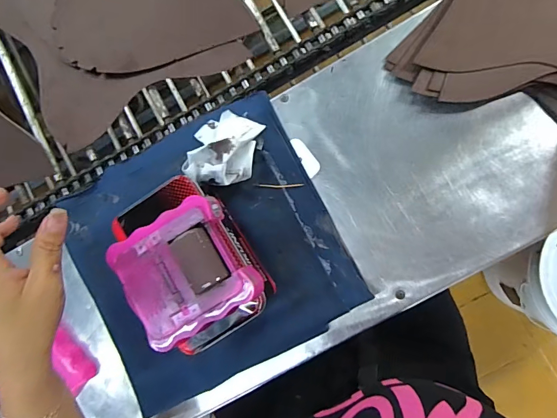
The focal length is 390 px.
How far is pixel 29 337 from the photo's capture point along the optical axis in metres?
0.287

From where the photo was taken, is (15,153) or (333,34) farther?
(15,153)

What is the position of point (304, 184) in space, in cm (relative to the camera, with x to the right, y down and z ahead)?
(3.2, -3.0, 46.5)

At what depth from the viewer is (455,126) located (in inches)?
17.76

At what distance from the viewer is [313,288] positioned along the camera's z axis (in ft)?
1.477

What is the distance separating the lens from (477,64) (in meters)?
0.433

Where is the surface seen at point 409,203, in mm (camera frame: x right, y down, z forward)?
(153, -6, 451)

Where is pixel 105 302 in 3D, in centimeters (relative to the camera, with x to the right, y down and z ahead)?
(-21.3, 11.5, 48.0)

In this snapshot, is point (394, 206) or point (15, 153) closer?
point (394, 206)

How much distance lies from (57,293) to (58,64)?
38.0 centimetres

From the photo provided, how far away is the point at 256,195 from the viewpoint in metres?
0.463

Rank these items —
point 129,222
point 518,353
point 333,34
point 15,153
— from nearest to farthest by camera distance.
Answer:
point 129,222, point 333,34, point 15,153, point 518,353

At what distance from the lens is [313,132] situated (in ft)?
1.543

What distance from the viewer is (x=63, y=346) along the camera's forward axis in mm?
475

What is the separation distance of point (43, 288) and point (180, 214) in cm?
11.9

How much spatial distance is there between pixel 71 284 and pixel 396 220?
15.84 inches

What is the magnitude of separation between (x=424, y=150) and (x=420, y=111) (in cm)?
4.7

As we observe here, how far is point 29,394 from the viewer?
11.72 inches

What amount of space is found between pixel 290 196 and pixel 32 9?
448 millimetres

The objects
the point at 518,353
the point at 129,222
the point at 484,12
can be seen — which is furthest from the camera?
the point at 518,353

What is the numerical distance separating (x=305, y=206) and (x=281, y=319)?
136 millimetres

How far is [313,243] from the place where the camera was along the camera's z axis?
0.458m

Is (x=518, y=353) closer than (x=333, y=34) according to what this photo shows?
No
